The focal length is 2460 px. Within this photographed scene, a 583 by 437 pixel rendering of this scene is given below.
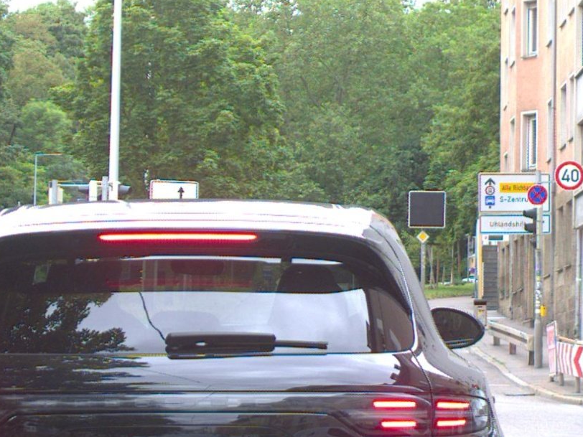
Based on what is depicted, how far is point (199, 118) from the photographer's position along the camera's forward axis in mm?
63382

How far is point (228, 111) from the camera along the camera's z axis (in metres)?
63.1

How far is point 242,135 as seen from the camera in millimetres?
62978

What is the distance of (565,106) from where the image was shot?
65.9m

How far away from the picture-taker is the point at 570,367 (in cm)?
4742

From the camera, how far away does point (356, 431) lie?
6.62 m

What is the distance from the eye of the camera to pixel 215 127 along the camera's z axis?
6302cm
